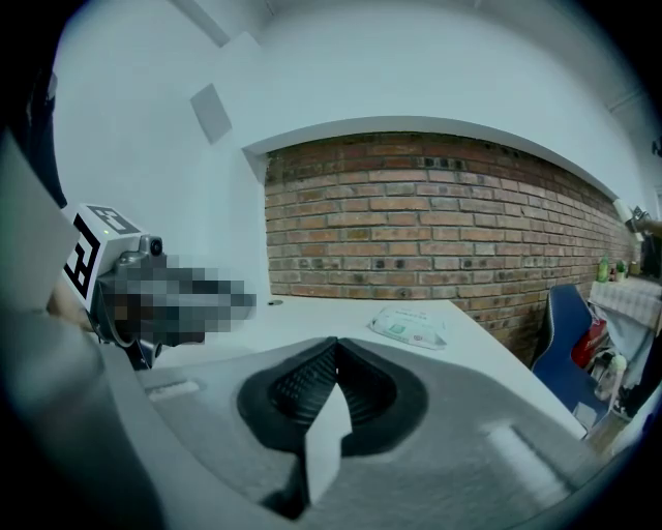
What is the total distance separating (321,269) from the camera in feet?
2.192

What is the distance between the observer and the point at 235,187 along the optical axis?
1.760ft

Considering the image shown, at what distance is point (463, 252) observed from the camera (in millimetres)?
531

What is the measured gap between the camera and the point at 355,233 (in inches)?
24.46

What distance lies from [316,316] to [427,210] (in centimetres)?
58.2

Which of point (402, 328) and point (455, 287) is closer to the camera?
point (402, 328)

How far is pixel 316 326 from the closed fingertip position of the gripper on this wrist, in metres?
0.353

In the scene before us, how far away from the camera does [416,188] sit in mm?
548

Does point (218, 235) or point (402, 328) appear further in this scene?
point (218, 235)

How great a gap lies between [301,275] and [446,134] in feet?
3.012

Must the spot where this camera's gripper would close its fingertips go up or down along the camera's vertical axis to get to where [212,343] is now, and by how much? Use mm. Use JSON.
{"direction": "down", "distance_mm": 152}

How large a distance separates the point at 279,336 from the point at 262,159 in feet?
2.548

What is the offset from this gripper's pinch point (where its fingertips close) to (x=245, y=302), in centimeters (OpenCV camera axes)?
(-7.3, -1.5, 2.4)

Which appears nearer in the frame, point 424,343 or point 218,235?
point 424,343

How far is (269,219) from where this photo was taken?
0.699 m

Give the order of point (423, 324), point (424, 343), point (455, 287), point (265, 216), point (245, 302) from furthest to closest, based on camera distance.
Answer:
point (265, 216) > point (455, 287) > point (423, 324) > point (424, 343) > point (245, 302)

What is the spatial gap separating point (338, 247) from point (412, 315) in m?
0.384

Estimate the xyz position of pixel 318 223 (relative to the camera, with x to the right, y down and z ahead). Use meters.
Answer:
(-0.062, -0.165, 0.650)

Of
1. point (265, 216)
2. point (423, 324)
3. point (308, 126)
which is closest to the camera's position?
point (423, 324)

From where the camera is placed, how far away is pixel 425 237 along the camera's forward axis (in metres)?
0.562

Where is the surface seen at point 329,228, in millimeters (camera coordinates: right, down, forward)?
(-14, -141, 642)

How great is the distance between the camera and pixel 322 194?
0.632 meters

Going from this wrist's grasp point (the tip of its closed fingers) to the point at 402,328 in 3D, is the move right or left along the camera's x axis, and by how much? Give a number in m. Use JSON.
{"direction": "right", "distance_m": 0.174}

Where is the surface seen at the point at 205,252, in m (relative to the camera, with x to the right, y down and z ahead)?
(-0.447, -0.035, 0.458)

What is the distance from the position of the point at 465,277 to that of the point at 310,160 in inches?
33.17

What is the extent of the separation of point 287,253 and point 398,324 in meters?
0.542

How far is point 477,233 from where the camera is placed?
0.508m
